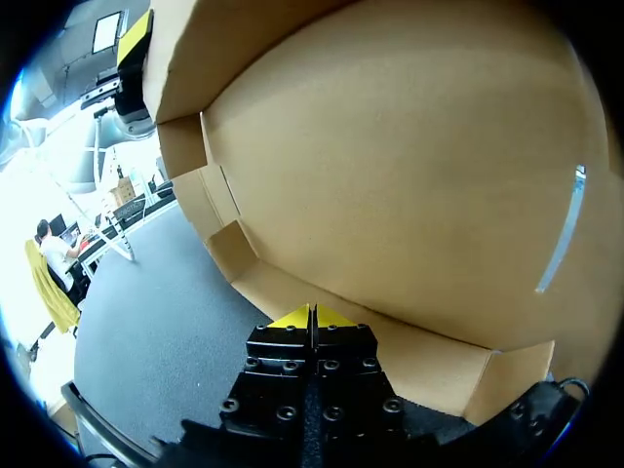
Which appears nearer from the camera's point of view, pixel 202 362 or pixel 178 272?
pixel 202 362

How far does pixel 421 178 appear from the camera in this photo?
73 mm

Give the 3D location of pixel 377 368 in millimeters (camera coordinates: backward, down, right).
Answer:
(-63, 51, 24)

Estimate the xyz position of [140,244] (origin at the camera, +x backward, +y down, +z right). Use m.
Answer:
(-0.310, 0.020, -0.356)

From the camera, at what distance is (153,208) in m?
0.93

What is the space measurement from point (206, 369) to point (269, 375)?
62mm

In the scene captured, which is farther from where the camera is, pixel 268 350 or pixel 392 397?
pixel 268 350

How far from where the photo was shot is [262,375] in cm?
6.1

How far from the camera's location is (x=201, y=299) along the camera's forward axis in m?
0.15

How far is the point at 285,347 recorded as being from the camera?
72 mm

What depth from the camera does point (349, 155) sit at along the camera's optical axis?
0.09m

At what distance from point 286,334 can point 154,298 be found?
0.560 feet

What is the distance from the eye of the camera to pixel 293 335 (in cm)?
7.8

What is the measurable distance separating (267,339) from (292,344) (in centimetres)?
1.1

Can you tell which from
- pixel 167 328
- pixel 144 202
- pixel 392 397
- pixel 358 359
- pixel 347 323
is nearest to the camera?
pixel 392 397

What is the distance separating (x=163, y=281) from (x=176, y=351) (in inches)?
4.45

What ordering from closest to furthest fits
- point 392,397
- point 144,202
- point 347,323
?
1. point 392,397
2. point 347,323
3. point 144,202

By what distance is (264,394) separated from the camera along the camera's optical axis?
0.05 meters

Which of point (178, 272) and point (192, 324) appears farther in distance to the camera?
point (178, 272)

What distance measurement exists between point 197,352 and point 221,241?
0.312 ft

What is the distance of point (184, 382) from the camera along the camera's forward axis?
0.262 feet

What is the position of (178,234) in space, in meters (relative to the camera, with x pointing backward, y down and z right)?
(-0.297, 0.000, -0.232)

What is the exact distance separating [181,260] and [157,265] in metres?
0.05
